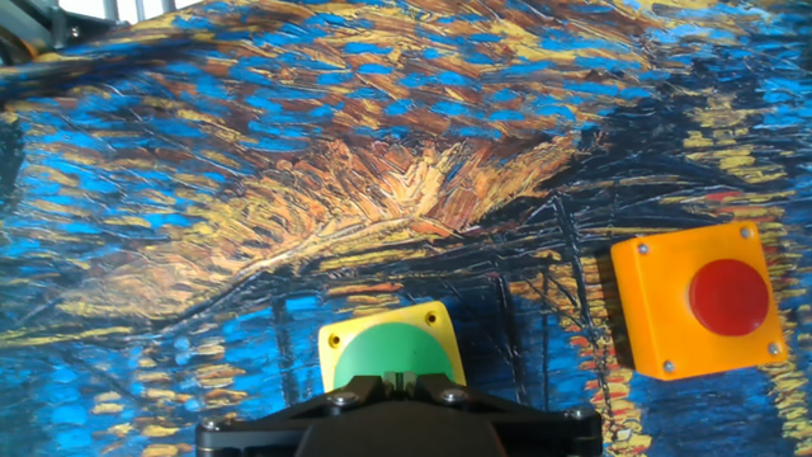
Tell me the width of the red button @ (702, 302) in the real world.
Best guess: 4.0 cm.
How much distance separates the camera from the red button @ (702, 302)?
Close to 28.9 cm.
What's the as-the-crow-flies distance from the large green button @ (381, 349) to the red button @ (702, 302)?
Roughly 16.2 cm.
